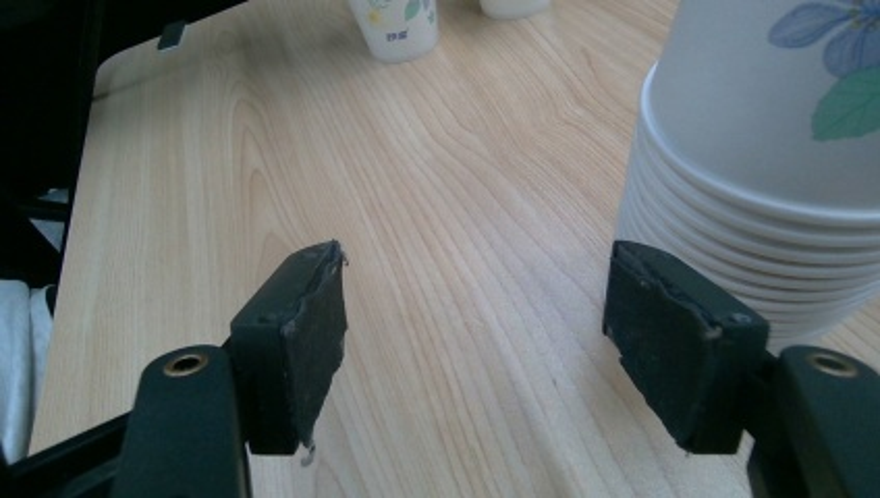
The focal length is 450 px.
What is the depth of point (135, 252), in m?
0.263
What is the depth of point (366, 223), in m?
0.241
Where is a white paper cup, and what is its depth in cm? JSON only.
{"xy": [395, 21], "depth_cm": 30.3}
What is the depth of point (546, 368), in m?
0.177
